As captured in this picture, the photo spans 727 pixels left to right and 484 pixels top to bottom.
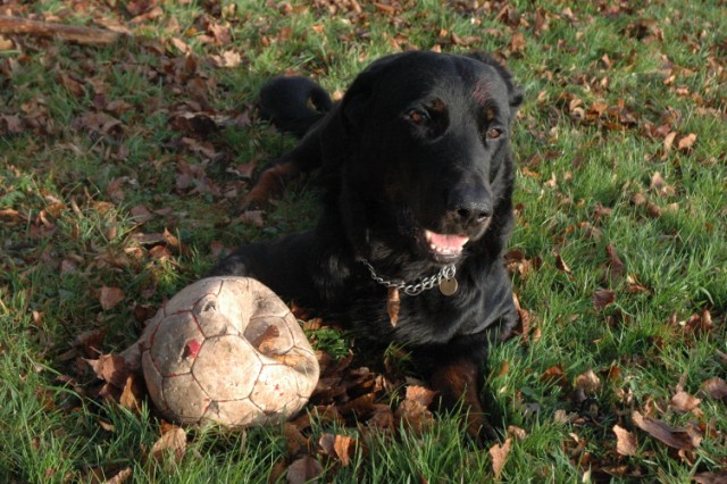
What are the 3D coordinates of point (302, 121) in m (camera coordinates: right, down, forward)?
(-0.42, -0.83, 4.91)

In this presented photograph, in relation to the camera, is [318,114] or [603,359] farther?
[318,114]

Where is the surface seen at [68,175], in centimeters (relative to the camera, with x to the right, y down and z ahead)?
(-173, -39, 418)

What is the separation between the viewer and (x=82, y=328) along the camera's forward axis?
3.12 meters

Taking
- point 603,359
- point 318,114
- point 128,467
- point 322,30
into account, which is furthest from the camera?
point 322,30

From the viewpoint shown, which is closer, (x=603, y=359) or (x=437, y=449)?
(x=437, y=449)

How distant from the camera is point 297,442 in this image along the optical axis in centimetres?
248

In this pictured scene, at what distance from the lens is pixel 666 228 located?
412cm

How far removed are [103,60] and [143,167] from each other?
53.2 inches

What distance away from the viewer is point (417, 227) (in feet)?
9.49

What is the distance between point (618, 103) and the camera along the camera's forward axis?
5.66 m

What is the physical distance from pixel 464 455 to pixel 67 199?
2779 millimetres

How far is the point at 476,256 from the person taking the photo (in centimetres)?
312

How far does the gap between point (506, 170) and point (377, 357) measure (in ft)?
3.32

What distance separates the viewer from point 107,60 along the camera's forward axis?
5.30 meters

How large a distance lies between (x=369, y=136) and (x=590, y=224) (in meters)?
1.63

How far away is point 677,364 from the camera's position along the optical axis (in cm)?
301

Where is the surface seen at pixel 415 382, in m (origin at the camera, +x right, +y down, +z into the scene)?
(0.21, 0.58, 2.96)

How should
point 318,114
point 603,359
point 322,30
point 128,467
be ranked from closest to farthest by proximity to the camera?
point 128,467 < point 603,359 < point 318,114 < point 322,30

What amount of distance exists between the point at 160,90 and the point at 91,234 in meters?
1.76

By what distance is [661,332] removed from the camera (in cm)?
321

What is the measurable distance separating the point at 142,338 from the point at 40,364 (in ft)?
1.37

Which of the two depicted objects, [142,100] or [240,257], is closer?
[240,257]
